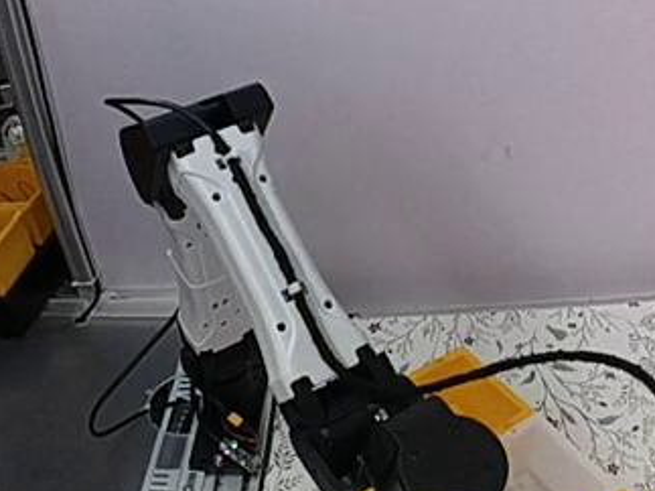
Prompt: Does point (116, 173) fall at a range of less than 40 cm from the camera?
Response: No

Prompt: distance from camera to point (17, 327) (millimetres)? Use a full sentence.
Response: In camera coordinates, point (17, 327) has a depth of 914 mm.

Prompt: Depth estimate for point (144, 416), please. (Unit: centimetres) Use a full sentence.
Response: The range from the camera to point (144, 416) is 79.4 cm.

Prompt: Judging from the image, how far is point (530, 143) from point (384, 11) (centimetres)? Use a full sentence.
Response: The distance separating point (530, 143) and point (384, 11) is roughly 24.5 cm.

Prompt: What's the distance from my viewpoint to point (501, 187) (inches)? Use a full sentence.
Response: The camera is separated from point (501, 187) by 33.7 in.

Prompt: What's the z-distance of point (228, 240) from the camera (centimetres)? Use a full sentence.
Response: From the viewpoint of this photo, point (228, 240) is 43.6 cm away.

